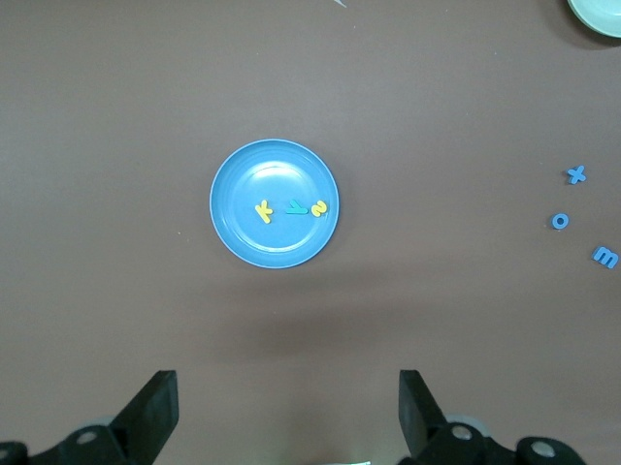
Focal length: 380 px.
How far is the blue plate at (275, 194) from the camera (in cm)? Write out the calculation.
Real size ≈ 19.6 cm
Edges: (274, 139), (274, 267)
Apparent size = 267 − 139 = 128 px
Depth = focal length × real size ÷ apparent size = 380 × 19.6 ÷ 128 = 58.2 cm
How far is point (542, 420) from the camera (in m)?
0.644
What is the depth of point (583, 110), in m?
0.567
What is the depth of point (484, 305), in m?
0.615
